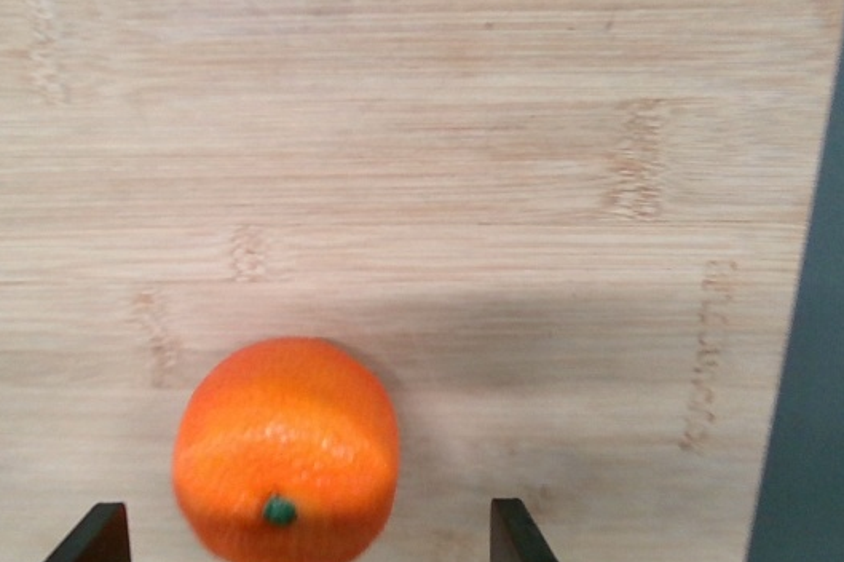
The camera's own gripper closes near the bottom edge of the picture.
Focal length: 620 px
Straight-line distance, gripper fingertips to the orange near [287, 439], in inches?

1.1 inches.

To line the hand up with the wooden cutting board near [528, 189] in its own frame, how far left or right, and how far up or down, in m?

0.066 meters right / 0.096 meters up.

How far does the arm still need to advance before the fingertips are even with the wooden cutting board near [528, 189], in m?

0.038 meters.

